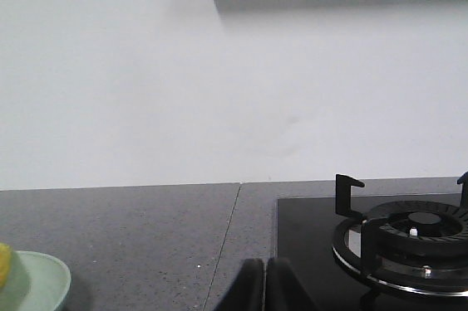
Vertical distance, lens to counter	20 centimeters
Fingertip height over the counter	14 centimeters
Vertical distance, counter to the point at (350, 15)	25 centimeters
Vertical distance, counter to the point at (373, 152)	4 centimeters
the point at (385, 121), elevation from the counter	9 centimeters
